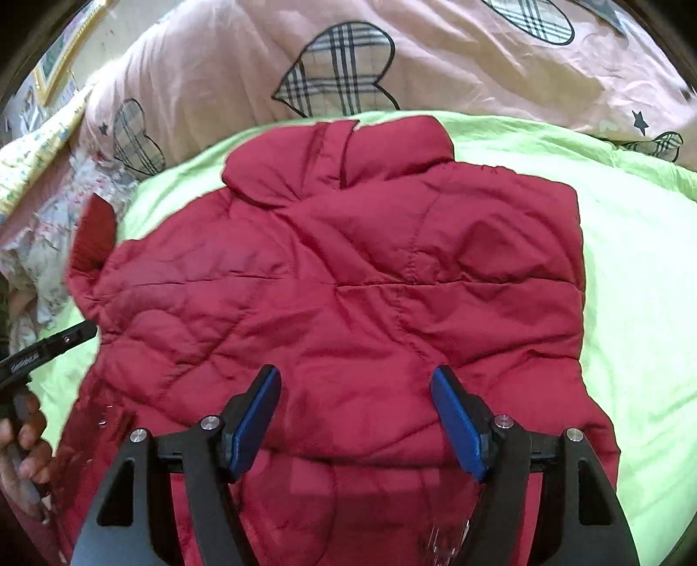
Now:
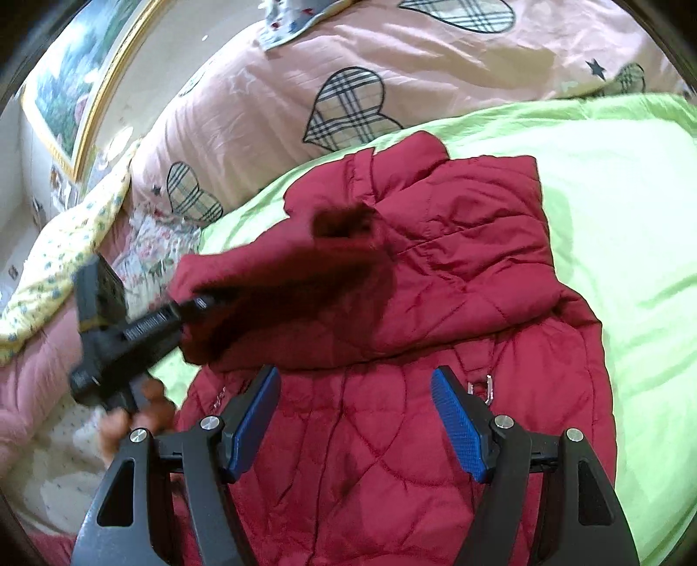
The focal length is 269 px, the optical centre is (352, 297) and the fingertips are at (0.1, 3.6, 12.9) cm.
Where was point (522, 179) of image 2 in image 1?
[570, 222]
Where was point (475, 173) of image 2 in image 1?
[510, 194]
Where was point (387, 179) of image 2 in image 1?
[364, 163]
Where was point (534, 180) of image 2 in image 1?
[579, 225]
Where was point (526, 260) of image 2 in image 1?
[552, 353]
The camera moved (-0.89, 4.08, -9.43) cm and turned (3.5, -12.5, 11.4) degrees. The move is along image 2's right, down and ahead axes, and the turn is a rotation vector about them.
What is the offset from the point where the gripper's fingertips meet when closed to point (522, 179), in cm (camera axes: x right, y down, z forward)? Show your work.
In image 1: (570, 222)
Lens distortion: large, but it has little effect on this depth
Without the rotation = (570, 222) rotated by (-3.5, 12.5, -11.4) degrees = (658, 168)
Shift in x = 658 - 522 = 136 px
Pixels from centre = 658 - 352 = 306 px
Depth = (focal length × move right - pixels from centre × move ahead) / shift = (269 × (-0.89) - 306 × (-9.43)) / 136 = (-239.41 - (-2885.58)) / 136 = 2646.17 / 136 = 19.5 cm
Right of the camera ≈ 15.8 cm
Down from the camera ≈ -11.0 cm
Offset = (right, down, depth) - fingertips = (15.8, -11.0, 19.5) - (0.1, 3.6, 12.9) = (15.7, -14.6, 6.6) cm
Between the fingers? no
